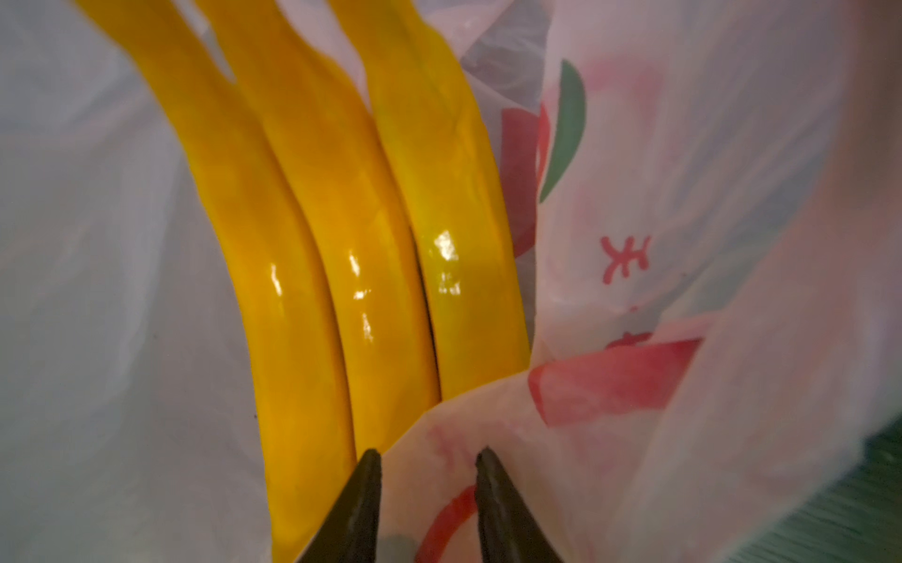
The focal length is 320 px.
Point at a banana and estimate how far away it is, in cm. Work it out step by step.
Position in the image: (433, 135)
Opposite edges: (402, 195), (496, 168)
Size in the image = √((496 - 402)² + (195 - 168)²) = 98 px
True size ≈ 3.5 cm
Distance from the camera = focal length · true size / size in the image = 320 · 3.5 / 98 = 11.4 cm
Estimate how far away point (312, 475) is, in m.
0.126
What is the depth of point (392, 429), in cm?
11.8
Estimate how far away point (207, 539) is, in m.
0.161
